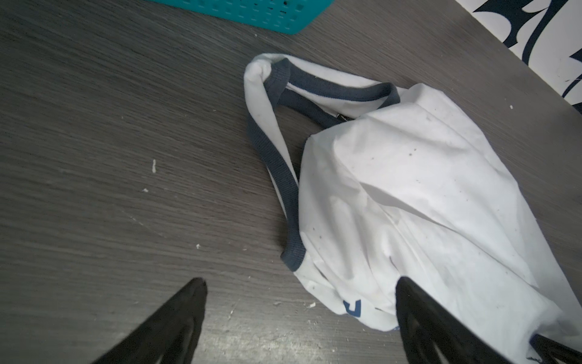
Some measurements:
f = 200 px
[request] To get the tool pointing straight at the navy strap located at (285,73), which way do I go and by how much, in millimetres? Return JSON. Use signs: + is right and up.
[reply] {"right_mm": -6, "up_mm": 82}
[request] To get the tool pointing straight at the basket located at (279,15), which way do I go and by how much, in millimetres? Return JSON. Positive means right and up.
[reply] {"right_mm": -11, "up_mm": 125}
[request] How far forward, along the gripper's axis, is the basket from the tips of the jaws, in millimetres? Return JSON.
[reply] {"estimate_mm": 160}
